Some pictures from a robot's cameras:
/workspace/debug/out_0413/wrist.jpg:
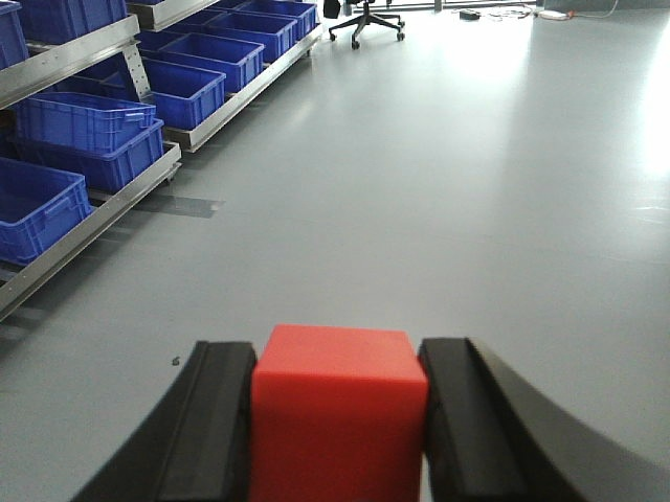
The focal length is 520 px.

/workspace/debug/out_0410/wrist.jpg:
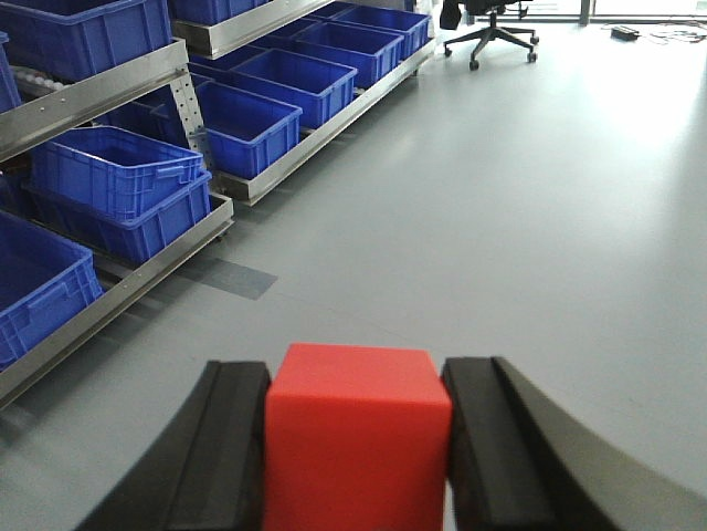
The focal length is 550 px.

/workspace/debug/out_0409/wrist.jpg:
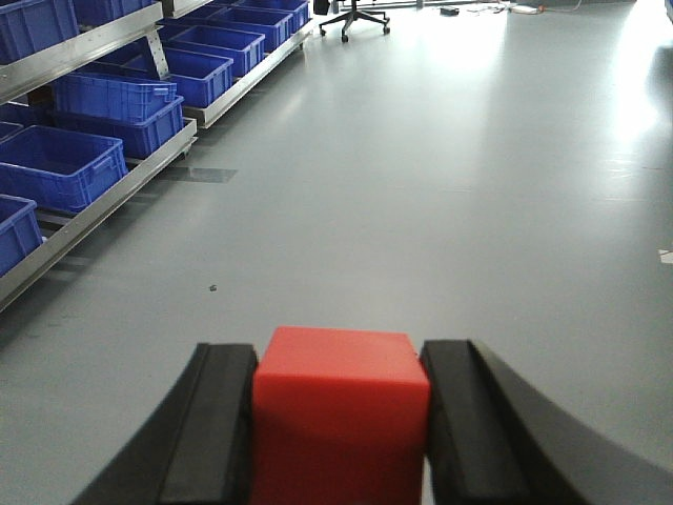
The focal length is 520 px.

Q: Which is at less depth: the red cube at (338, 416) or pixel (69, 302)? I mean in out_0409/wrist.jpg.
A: The red cube at (338, 416).
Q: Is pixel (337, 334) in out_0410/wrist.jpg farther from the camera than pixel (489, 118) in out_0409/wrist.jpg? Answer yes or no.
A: No.
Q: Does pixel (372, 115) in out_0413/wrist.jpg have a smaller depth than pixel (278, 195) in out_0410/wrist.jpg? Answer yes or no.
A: No.
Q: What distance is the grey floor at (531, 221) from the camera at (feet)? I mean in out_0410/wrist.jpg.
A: 6 ft.
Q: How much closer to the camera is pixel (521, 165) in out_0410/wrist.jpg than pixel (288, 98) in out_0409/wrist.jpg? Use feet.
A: 3 ft.
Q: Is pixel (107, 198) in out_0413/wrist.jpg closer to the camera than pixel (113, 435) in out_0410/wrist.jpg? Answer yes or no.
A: No.
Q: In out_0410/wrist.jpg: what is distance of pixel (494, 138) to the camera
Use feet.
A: 8 ft.
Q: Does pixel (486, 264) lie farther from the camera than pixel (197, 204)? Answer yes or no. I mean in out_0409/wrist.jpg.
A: No.
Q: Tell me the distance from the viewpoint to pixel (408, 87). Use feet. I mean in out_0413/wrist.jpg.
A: 10 ft.
